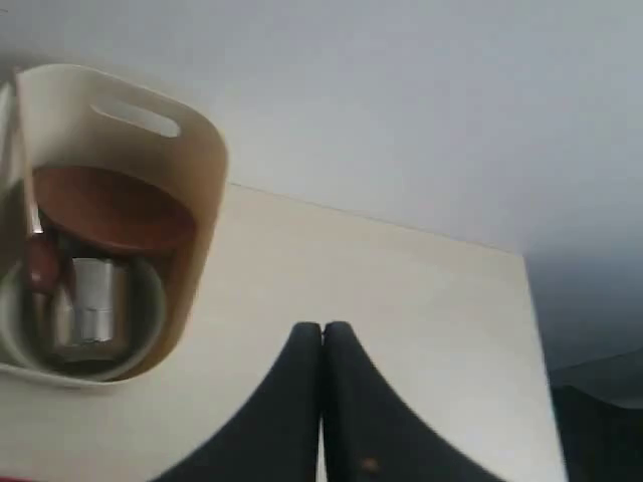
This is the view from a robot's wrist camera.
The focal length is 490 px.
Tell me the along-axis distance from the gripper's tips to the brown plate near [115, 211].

Approximately 0.336 meters.

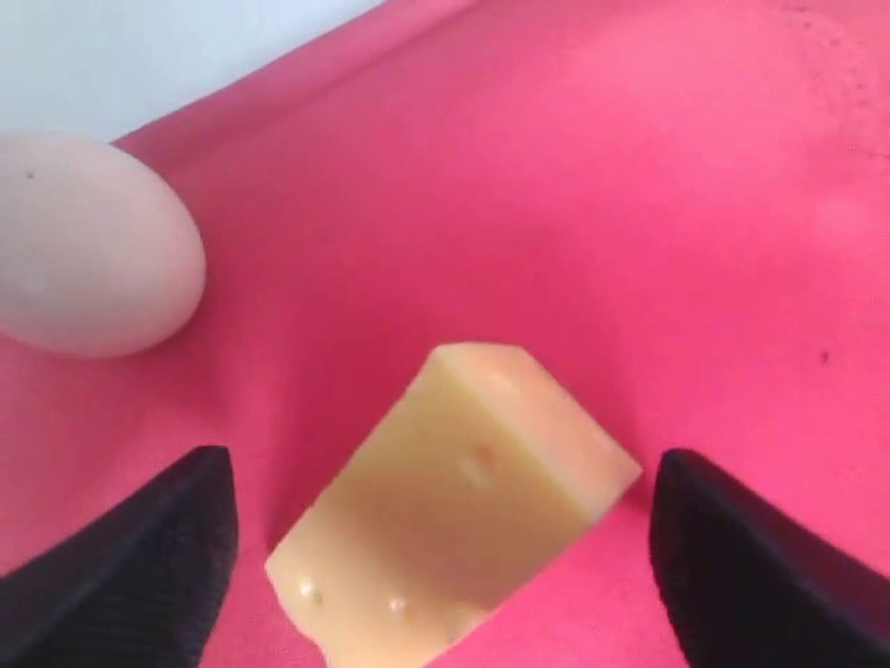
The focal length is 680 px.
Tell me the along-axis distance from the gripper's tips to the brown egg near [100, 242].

Approximately 0.017 meters.

